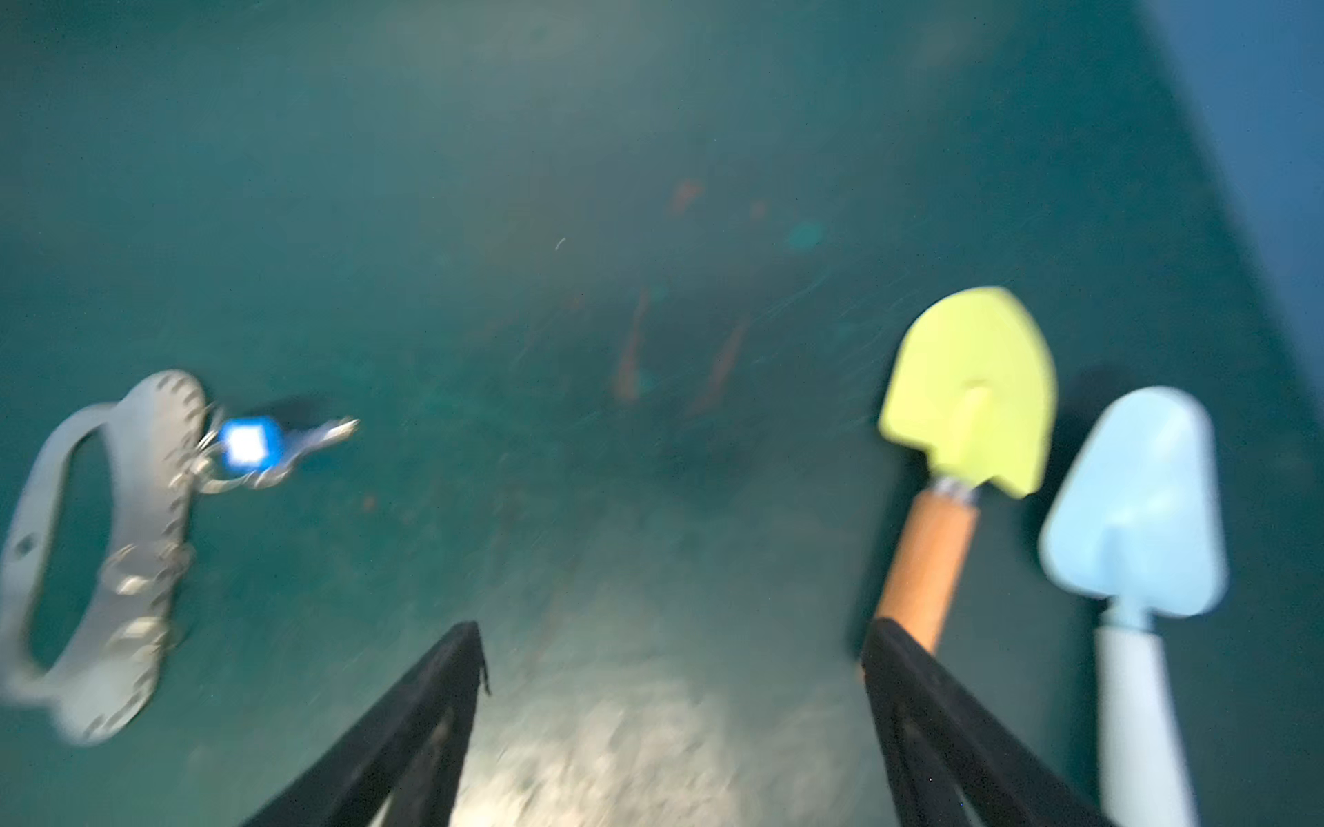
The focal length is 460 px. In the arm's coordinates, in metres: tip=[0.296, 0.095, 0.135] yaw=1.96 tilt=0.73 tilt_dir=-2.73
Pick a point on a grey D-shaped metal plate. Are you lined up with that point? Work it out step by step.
Grey D-shaped metal plate: at (167, 397)
Where the gripper would land, going straight down: (668, 570)
Offset right in the picture ≈ -0.251 m
Offset up in the picture ≈ 0.078 m
Picture right, in the arm's axes = (cos(yaw), sin(yaw)) = (cos(1.96), sin(1.96)) = (-0.379, 0.925)
Picture up, in the arm's axes = (-sin(yaw), cos(yaw)) = (-0.925, -0.379)
Move = offset right × picture right + offset up × picture up = -0.251 × (-0.379, 0.925) + 0.078 × (-0.925, -0.379) = (0.023, -0.262) m
Goal = tip + move = (0.296, 0.095) + (0.023, -0.262) = (0.319, -0.167) m
Distance to move = √(0.023² + (-0.262)²) = 0.263 m
Lined up (within 0.02 m)? 0.263 ≥ 0.02, so no
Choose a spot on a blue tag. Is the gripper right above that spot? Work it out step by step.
Blue tag: at (250, 437)
Where the gripper would land, going straight down: (668, 570)
Offset right in the picture ≈ -0.195 m
Offset up in the picture ≈ 0.057 m
Picture right, in the arm's axes = (cos(yaw), sin(yaw)) = (cos(1.96), sin(1.96)) = (-0.379, 0.925)
Picture up, in the arm's axes = (-sin(yaw), cos(yaw)) = (-0.925, -0.379)
Move = offset right × picture right + offset up × picture up = -0.195 × (-0.379, 0.925) + 0.057 × (-0.925, -0.379) = (0.021, -0.202) m
Goal = tip + move = (0.296, 0.095) + (0.021, -0.202) = (0.317, -0.107) m
Distance to move = √(0.021² + (-0.202)²) = 0.203 m
Lined up (within 0.02 m)? 0.203 ≥ 0.02, so no
